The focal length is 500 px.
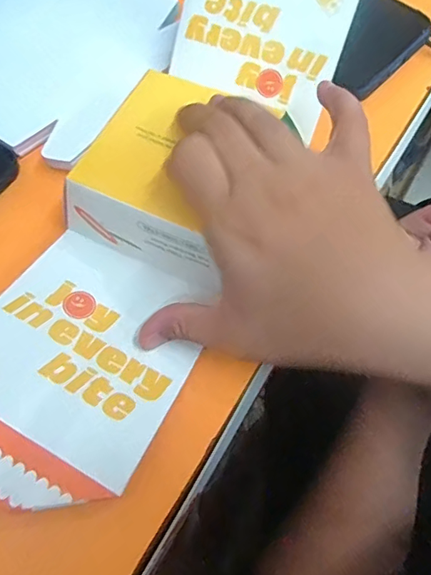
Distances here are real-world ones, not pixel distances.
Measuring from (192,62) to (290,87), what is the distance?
2.65 inches

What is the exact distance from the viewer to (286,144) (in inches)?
9.12

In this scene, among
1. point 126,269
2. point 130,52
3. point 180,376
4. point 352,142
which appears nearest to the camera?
point 352,142

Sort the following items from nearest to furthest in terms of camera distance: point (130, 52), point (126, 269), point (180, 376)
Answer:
point (180, 376), point (126, 269), point (130, 52)

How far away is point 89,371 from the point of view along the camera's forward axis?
251 millimetres

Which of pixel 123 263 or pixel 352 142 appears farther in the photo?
pixel 123 263

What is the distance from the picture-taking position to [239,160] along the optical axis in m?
0.22

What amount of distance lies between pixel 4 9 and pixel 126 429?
352mm

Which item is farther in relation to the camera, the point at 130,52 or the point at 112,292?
the point at 130,52

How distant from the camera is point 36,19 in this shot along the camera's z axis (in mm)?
380

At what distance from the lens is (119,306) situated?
277 millimetres

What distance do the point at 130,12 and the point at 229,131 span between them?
0.714 ft

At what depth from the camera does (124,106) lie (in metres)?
0.28

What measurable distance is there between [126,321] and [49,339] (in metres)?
0.04

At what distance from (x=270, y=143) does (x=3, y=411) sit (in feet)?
0.57

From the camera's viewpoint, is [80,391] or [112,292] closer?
[80,391]

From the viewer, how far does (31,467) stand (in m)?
0.23

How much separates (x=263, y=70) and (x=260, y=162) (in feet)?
0.38

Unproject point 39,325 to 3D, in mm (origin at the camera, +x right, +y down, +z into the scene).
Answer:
(-91, 19, 259)

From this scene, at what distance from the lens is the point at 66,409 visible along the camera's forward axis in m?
0.24

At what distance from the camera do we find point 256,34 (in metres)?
0.30

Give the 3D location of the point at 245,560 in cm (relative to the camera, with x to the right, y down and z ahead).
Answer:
(1.9, 17.7, 34.3)

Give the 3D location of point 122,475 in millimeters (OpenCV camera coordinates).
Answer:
(-42, 84, 234)
